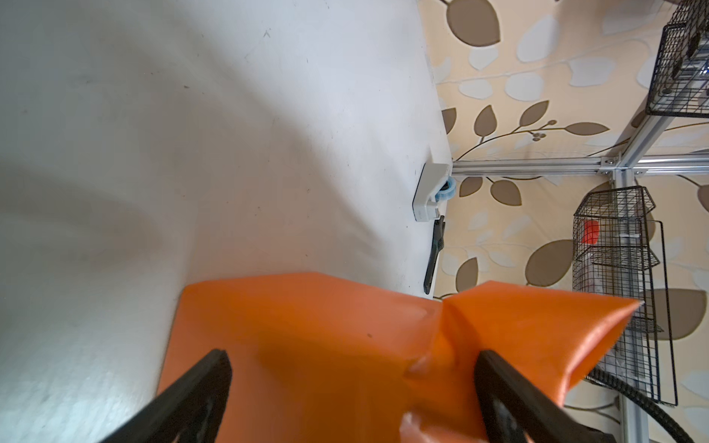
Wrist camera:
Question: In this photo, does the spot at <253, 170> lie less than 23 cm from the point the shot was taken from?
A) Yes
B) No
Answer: A)

